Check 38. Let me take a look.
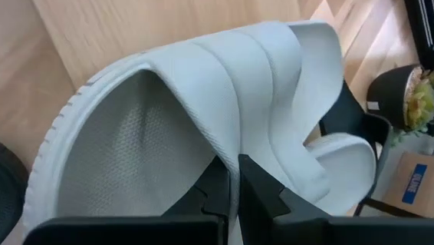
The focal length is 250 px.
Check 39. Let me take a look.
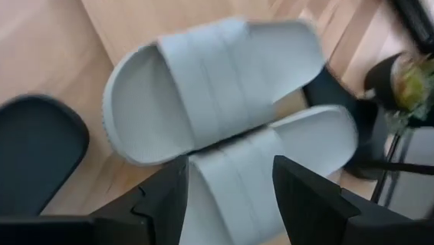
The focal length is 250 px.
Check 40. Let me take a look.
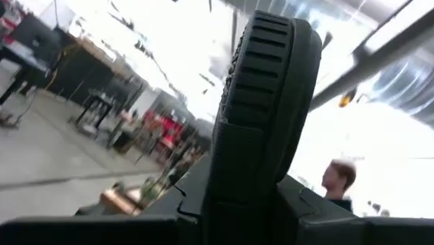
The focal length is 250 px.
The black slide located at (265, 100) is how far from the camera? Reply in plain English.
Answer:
7.1 centimeters or so.
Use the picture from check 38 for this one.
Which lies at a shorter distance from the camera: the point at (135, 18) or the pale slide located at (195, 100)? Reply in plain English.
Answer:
It looks like the pale slide located at (195, 100) is nearer.
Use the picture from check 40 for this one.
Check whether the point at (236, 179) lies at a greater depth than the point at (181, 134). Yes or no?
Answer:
no
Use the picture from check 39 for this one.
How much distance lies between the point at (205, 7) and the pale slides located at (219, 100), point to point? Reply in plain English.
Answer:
It comes to 11.8 centimeters.
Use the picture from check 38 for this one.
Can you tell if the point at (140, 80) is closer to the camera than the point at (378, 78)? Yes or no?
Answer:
yes
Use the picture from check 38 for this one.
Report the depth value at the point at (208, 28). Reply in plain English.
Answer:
Close to 16.7 centimeters.
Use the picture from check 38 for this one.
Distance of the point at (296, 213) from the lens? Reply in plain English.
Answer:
The depth is 6.0 centimeters.
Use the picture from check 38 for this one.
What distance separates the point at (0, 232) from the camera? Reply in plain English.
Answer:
Close to 13.3 centimeters.
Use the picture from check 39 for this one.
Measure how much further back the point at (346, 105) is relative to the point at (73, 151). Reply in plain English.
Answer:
That's about 17.4 centimeters.
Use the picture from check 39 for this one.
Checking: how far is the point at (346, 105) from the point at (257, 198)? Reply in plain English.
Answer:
That's roughly 26.3 centimeters.
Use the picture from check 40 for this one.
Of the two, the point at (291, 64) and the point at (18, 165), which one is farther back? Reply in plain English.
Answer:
The point at (18, 165), it's more distant.
